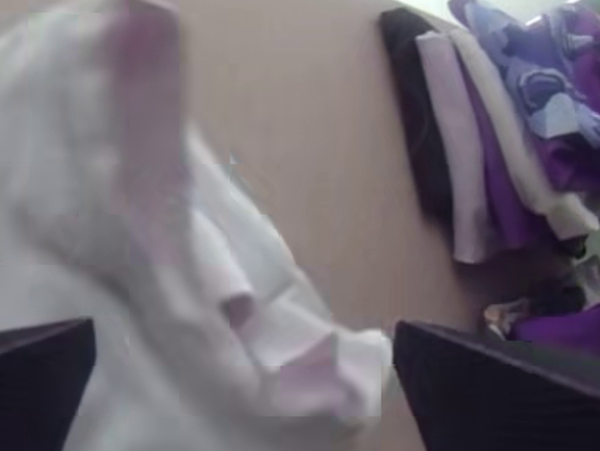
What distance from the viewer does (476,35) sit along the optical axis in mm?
389

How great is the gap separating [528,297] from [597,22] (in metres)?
0.26

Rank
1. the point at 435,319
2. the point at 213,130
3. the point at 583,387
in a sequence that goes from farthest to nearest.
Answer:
the point at 435,319
the point at 213,130
the point at 583,387

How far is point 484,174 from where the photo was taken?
0.39 m

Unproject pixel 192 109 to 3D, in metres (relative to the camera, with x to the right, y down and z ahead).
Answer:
(-0.055, -0.060, 0.275)

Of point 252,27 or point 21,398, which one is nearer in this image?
point 21,398

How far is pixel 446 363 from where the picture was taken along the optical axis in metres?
0.09

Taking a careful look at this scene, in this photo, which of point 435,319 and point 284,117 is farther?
point 435,319

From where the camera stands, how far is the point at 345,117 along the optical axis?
36.4 centimetres

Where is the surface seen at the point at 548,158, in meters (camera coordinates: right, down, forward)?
(0.173, -0.044, 0.347)

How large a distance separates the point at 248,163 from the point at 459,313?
0.21 metres

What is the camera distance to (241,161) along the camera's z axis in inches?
11.34

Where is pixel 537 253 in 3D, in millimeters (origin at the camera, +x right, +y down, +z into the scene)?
(250, 31, 532)

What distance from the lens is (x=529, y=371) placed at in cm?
6.8

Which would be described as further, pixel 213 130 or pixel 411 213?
pixel 411 213

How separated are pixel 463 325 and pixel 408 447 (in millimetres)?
113

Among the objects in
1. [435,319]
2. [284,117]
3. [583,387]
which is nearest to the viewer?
[583,387]

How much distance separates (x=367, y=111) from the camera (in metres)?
0.38

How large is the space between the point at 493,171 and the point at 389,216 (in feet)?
0.29

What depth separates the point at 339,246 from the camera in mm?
324

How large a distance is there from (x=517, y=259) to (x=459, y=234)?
134mm

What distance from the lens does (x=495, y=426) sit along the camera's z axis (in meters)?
0.08

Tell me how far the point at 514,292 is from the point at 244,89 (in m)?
0.32
